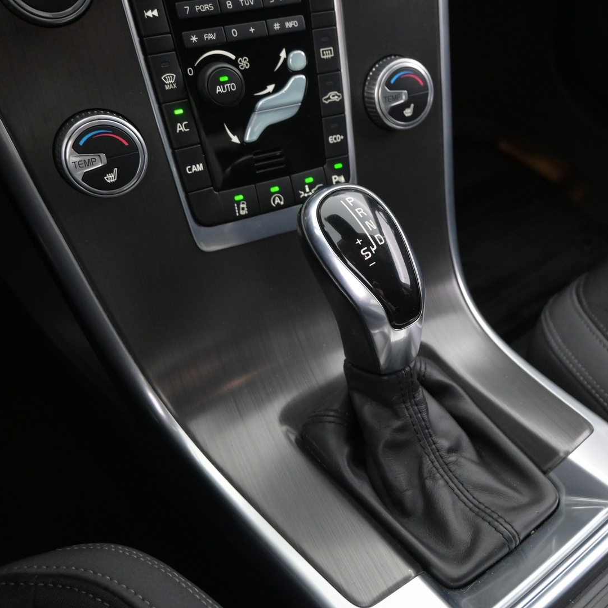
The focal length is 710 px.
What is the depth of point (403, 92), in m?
0.45
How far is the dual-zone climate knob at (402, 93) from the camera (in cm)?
45.8
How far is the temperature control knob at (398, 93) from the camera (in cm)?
45.8
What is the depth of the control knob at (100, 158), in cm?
38.2
